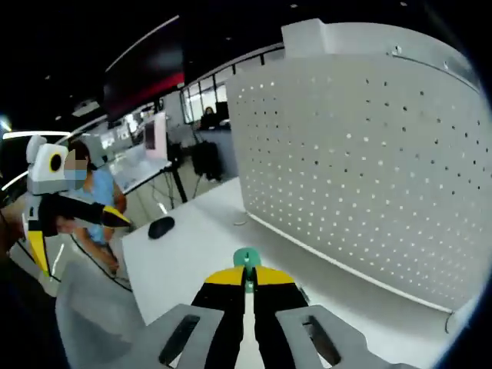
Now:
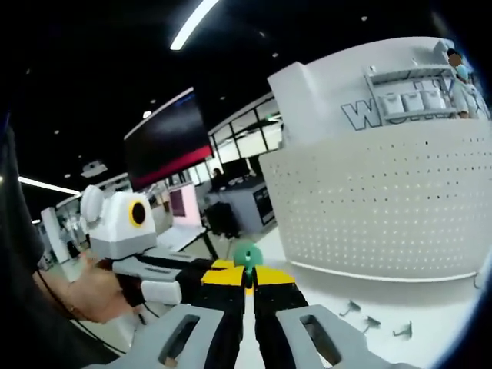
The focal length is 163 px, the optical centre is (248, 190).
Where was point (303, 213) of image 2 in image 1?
[265, 155]
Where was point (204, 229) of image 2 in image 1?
[169, 163]
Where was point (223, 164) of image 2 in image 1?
[217, 104]
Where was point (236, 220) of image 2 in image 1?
[220, 162]
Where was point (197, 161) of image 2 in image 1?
[169, 90]
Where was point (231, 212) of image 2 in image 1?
[216, 153]
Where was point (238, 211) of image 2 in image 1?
[223, 152]
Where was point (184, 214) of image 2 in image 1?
[154, 147]
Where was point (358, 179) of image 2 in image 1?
[344, 121]
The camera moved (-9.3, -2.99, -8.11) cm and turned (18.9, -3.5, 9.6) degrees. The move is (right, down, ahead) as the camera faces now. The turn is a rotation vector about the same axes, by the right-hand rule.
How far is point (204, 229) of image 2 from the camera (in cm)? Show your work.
Same point in image 1: (169, 163)
Lens distortion: too large to triangulate
Depth by eye ≈ 77.0 cm
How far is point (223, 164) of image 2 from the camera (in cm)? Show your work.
Same point in image 1: (217, 104)
Lens distortion: too large to triangulate
Depth by eye ≈ 307.5 cm
